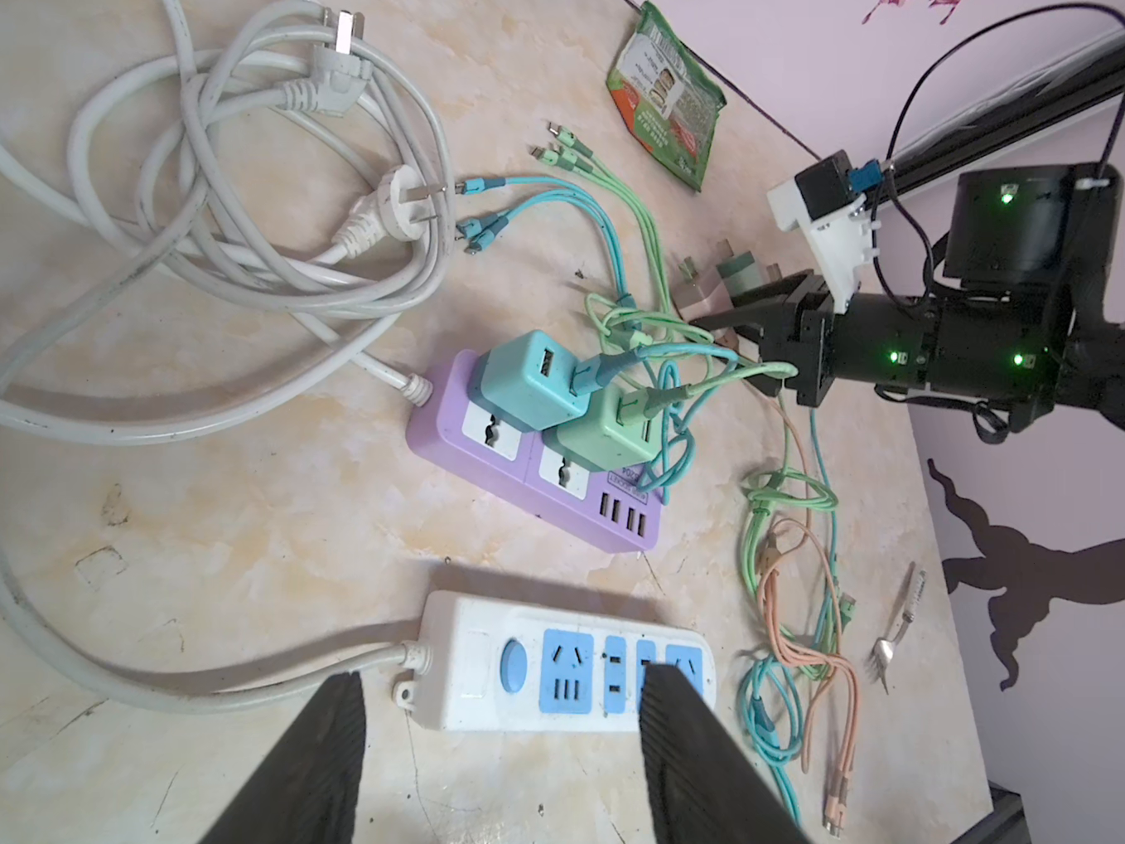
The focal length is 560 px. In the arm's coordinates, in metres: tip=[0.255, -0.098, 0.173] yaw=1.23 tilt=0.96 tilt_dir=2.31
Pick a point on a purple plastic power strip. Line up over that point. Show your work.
Purple plastic power strip: at (615, 518)
Spot straight below the gripper: (262, 646)
Offset right in the picture ≈ 0.177 m
Offset up in the picture ≈ 0.055 m
Picture right, in the arm's axes = (cos(yaw), sin(yaw)) = (cos(1.23), sin(1.23)) = (0.334, 0.942)
Picture up, in the arm's axes = (-sin(yaw), cos(yaw)) = (-0.942, 0.334)
Move = offset right × picture right + offset up × picture up = 0.177 × (0.334, 0.942) + 0.055 × (-0.942, 0.334) = (0.007, 0.185) m
Goal = tip + move = (0.255, -0.098) + (0.007, 0.185) = (0.262, 0.087) m
Distance to move = √(0.007² + 0.185²) = 0.185 m
Lined up already (within 0.02 m)? 0.185 ≥ 0.02, so no
